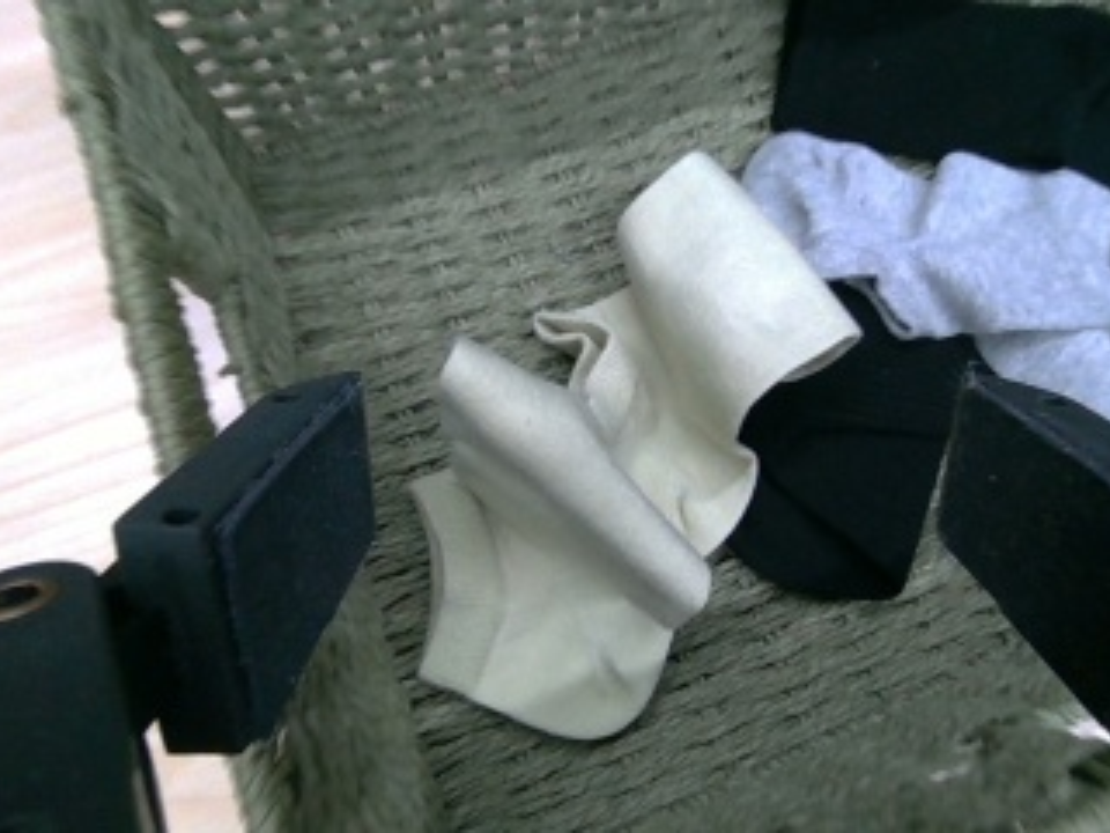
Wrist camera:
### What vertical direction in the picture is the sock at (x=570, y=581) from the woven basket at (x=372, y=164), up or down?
down

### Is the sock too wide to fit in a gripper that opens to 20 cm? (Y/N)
N

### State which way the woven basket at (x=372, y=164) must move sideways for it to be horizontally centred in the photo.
right

